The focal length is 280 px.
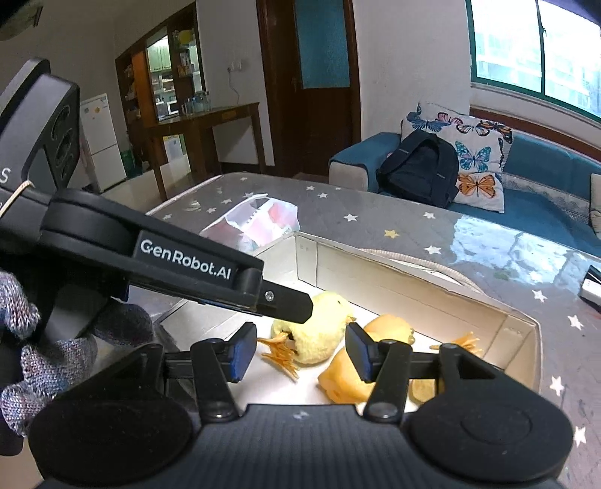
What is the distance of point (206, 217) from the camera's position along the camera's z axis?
53.6cm

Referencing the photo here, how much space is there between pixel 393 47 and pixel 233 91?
5.065 ft

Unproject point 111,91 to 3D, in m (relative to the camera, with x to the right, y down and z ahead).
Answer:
(-3.027, -2.712, 3.097)

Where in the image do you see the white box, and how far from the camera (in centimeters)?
(412, 277), 24.8 centimeters

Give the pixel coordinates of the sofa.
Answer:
(544, 165)

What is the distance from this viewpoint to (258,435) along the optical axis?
4.8 centimetres

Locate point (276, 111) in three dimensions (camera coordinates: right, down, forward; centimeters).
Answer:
(-20.7, -130.6, 220.3)

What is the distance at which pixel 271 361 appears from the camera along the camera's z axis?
0.833ft

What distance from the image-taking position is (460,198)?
1206mm

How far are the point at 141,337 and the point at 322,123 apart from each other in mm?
2428

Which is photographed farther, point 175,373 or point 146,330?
point 146,330

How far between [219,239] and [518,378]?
37.3 centimetres

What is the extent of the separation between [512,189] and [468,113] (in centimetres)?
58.4

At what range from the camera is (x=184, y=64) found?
8.357 ft

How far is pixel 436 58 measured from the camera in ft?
4.290

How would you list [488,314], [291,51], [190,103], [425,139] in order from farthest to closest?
[190,103]
[291,51]
[425,139]
[488,314]

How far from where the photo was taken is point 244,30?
5.972 ft

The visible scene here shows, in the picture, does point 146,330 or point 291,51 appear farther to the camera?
point 291,51

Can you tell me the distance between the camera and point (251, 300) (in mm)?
102
